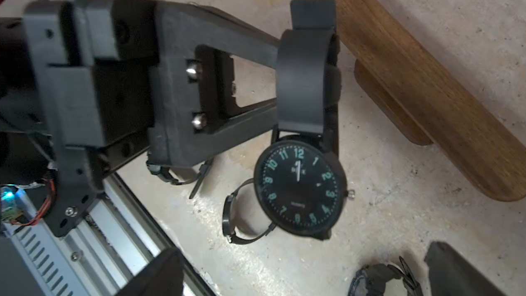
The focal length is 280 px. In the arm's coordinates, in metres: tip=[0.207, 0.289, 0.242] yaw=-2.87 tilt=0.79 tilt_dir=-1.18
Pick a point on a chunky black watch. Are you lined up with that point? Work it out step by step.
Chunky black watch: pixel (367, 289)
Going straight down, the gripper lands at: (326, 227)
Offset right in the picture: about 0.037 m
Offset up in the picture: about -0.047 m
Picture right, in the arm's axes = (cos(yaw), sin(yaw)) = (cos(-2.87), sin(-2.87)) = (-0.963, -0.268)
Picture up, in the arm's axes = (-sin(yaw), cos(yaw)) = (0.268, -0.963)
Move = offset right * picture right + offset up * picture up = 0.037 * (-0.963, -0.268) + (-0.047) * (0.268, -0.963) = (-0.048, 0.035) m
Goal = tip + move = (0.207, 0.289) + (-0.048, 0.035) = (0.159, 0.324) m
Length of the move = sqrt((-0.048)^2 + 0.035^2) = 0.059 m
Lined up (within 0.02 m)? 0.059 >= 0.02, so no
